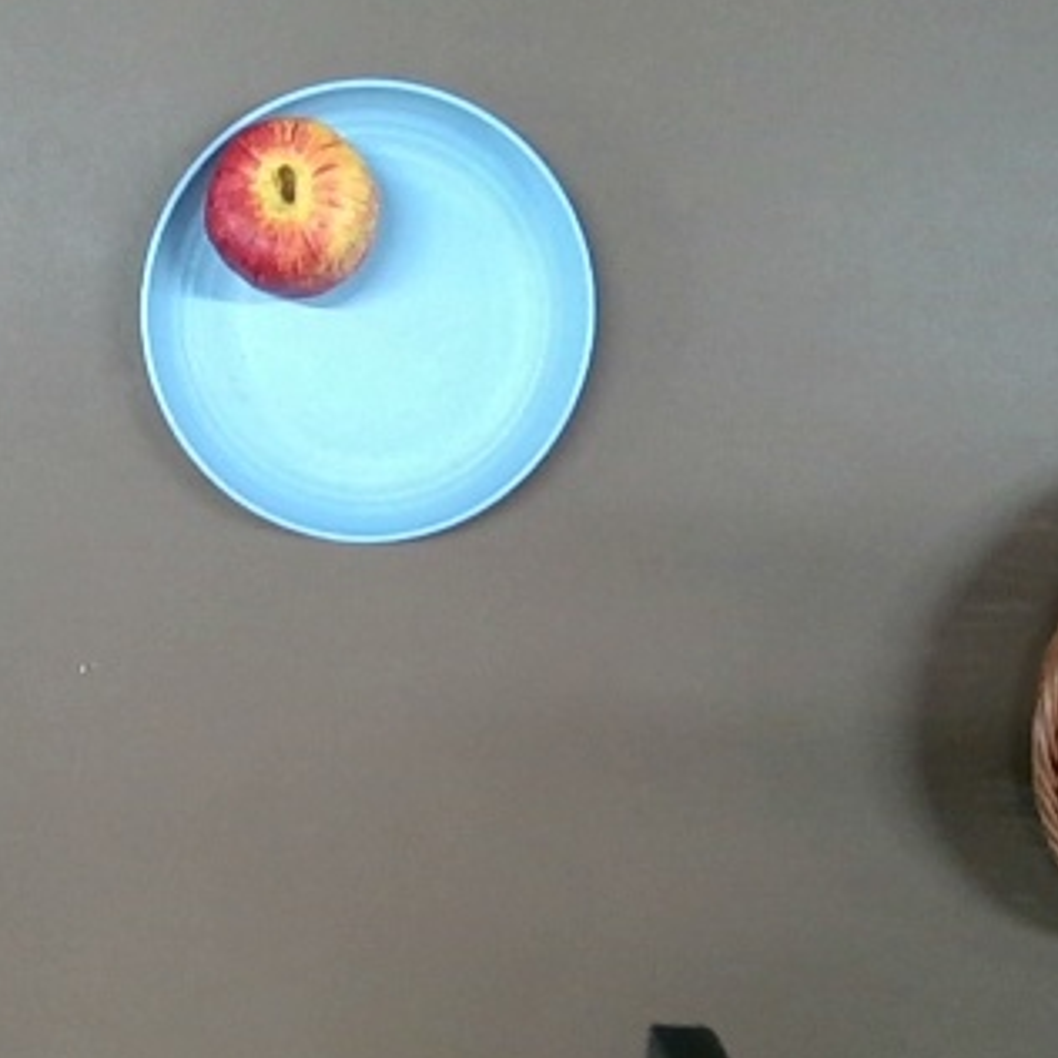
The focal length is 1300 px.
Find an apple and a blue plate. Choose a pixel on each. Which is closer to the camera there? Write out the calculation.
Apple: pixel (292, 192), depth ≈ 52.5 cm
Blue plate: pixel (383, 410), depth ≈ 59.7 cm
Depths: 52.5 < 59.7
Answer: apple
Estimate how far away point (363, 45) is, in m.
0.57
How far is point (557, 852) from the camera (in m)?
0.65
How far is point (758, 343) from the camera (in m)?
0.59
